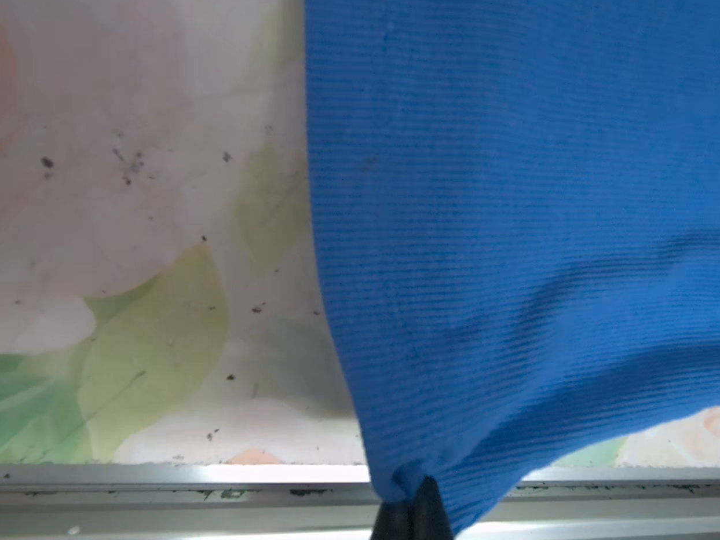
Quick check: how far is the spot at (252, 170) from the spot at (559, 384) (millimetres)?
102 mm

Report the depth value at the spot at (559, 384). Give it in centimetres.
10.9 cm

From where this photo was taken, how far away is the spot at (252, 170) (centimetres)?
10.3 cm

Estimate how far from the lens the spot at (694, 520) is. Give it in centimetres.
15.6 cm

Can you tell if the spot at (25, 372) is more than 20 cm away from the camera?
no

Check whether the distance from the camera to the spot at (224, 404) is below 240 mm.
yes

